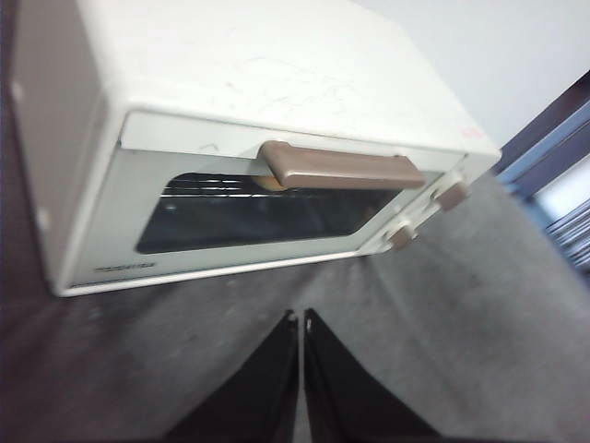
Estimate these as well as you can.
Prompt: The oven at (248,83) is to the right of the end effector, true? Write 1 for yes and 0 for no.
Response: 0

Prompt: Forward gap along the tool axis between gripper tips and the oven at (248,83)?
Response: Around 12.5 cm.

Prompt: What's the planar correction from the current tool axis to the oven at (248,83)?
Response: 2.9 cm to the left, then 6.2 cm up.

